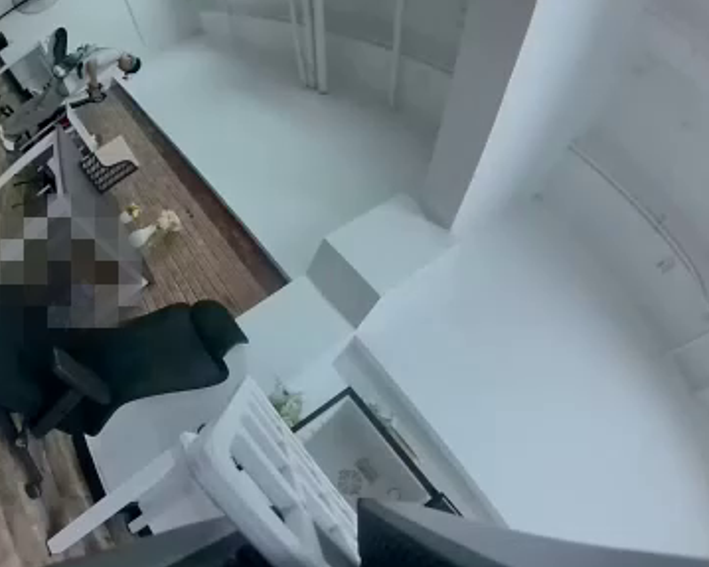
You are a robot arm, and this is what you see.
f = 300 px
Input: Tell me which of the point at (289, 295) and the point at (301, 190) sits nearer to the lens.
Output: Comparing the point at (289, 295) and the point at (301, 190), the smaller distance from the camera belongs to the point at (289, 295).
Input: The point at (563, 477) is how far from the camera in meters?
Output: The point at (563, 477) sits 0.97 m from the camera.
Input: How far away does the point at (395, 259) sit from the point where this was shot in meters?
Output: Along the camera's viewing axis, the point at (395, 259) is 1.32 m out.
